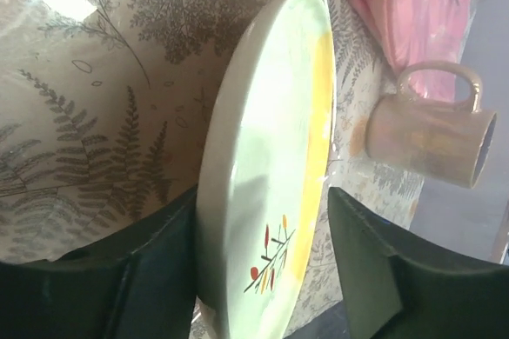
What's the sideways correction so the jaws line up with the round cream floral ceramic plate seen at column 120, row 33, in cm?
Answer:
6.7 centimetres left
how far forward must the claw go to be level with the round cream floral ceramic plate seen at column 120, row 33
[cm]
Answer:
5.7 centimetres
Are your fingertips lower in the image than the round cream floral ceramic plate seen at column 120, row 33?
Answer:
yes
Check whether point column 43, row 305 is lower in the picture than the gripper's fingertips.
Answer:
yes
